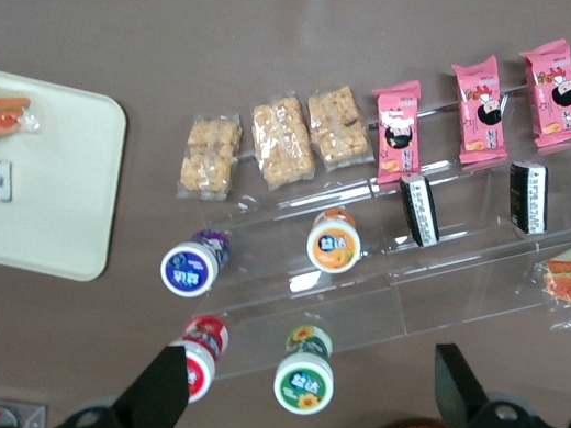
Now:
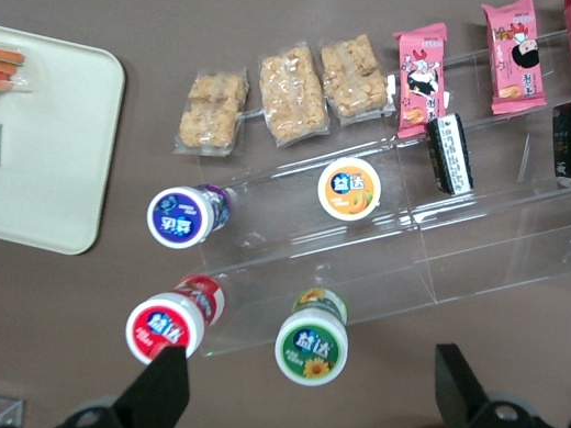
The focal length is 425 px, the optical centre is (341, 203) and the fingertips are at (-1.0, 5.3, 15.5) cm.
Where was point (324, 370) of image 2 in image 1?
[314, 402]
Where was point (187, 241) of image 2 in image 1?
[196, 291]
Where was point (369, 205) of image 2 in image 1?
[350, 261]
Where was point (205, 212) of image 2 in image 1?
[210, 265]
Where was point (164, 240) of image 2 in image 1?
[176, 290]
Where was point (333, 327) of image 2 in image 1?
[321, 369]
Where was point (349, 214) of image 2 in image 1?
[334, 268]
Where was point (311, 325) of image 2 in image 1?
[303, 368]
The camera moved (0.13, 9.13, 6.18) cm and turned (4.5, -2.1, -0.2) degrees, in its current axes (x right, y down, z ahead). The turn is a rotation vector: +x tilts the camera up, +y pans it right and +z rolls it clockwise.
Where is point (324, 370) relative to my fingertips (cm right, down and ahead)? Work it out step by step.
In image 1: (314, 402)
Lens distortion: small
Corrected for the turn = (314, 402) rotated by (-4.5, 2.1, 0.2) degrees = (328, 444)
Shift in y = 444 - 370 = 74 px
Pixels from centre = 444 - 203 = 241 px
Depth = (focal length * move down - pixels from centre * move ahead) / shift = (425 * 9.13 - 241 * 6.18) / 74 = (3880.25 - 1489.38) / 74 = 2390.87 / 74 = 32.3 cm
Right of the camera = (x - centre x) * depth / focal length = (324 - 341) * 32.3 / 425 = -1.3 cm
Down from the camera = (y - centre y) * depth / focal length = (370 - 203) * 32.3 / 425 = 12.7 cm
Offset = (right, down, depth) - fingertips = (-1.3, 12.7, 32.3) - (-1.0, 5.3, 15.5) = (-0.3, 7.4, 16.8) cm
If I closed now, would that point be between the fingertips? no
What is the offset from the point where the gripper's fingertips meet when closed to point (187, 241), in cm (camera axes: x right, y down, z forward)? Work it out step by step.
In image 1: (196, 291)
Lens distortion: small
Corrected for the turn = (196, 291) rotated by (-4.5, 2.1, 0.2) degrees = (210, 325)
Shift in y = 325 - 241 = 84 px
Pixels from centre = 325 - 203 = 122 px
Depth = (focal length * move down - pixels from centre * move ahead) / shift = (425 * 9.13 - 122 * 6.18) / 84 = (3880.25 - 753.96) / 84 = 3126.29 / 84 = 37.2 cm
Right of the camera: about -13.7 cm
Down from the camera: about 3.4 cm
Offset = (right, down, depth) - fingertips = (-13.7, 3.4, 37.2) - (-1.0, 5.3, 15.5) = (-12.7, -1.9, 21.7) cm
If I closed now, would that point be between the fingertips? no
